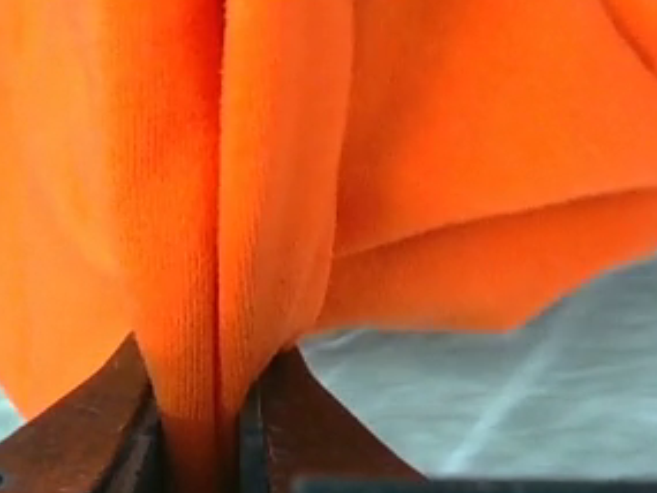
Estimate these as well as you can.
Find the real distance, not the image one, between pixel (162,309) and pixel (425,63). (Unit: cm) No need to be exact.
~12cm
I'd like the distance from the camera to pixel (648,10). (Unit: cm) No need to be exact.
~21cm
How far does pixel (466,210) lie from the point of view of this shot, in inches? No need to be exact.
~8in
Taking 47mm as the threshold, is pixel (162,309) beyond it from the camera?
yes
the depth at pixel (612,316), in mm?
~262mm
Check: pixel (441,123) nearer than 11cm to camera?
no
